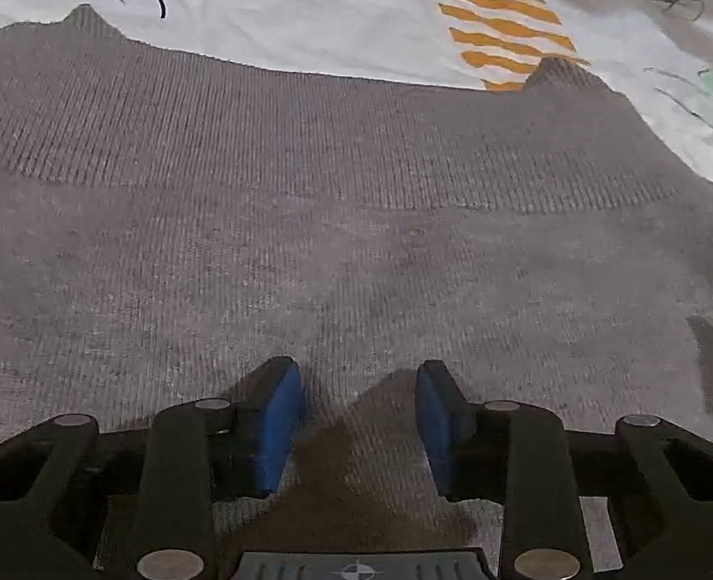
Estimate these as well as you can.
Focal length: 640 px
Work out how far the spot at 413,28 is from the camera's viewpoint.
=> 335mm
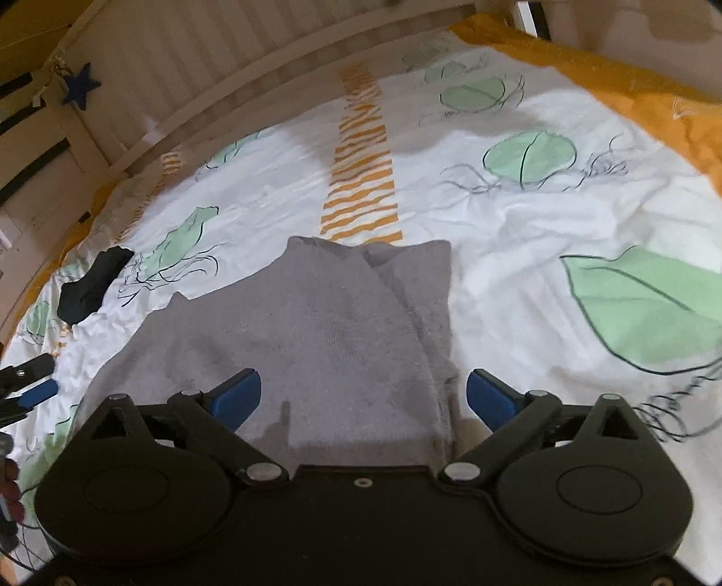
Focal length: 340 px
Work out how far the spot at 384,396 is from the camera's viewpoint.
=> 199mm
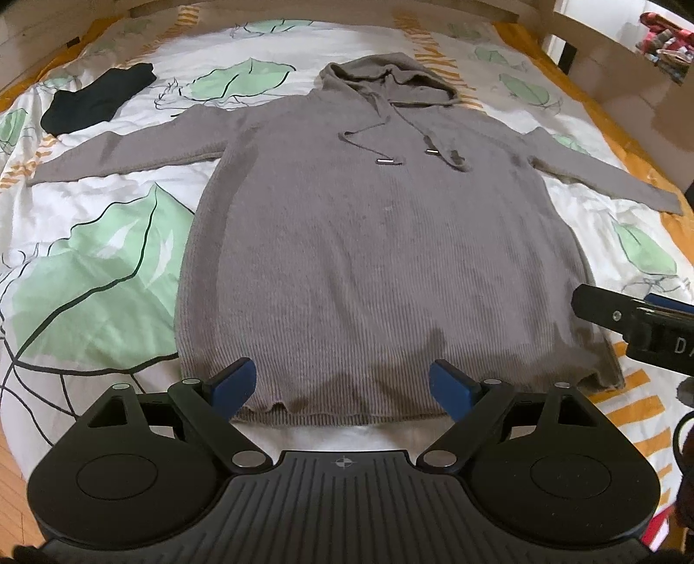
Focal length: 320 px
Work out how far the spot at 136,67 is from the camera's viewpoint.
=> 514mm
